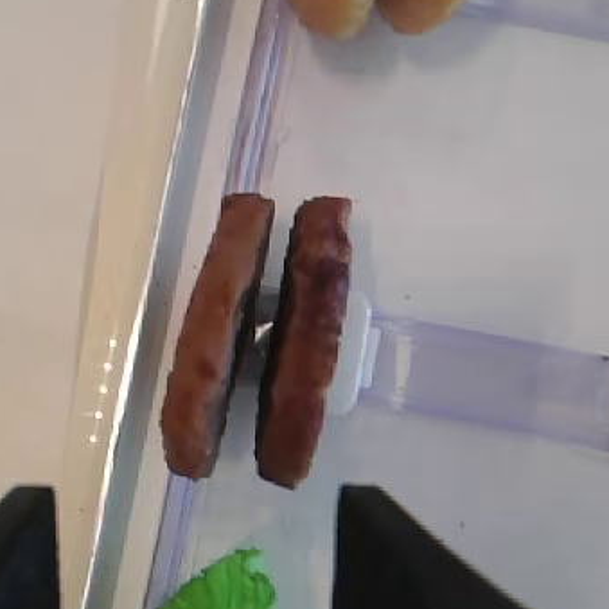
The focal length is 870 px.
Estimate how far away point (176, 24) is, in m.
0.32
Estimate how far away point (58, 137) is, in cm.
32.5
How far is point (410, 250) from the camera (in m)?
0.32
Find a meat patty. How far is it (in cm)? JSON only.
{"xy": [218, 327], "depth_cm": 22.9}
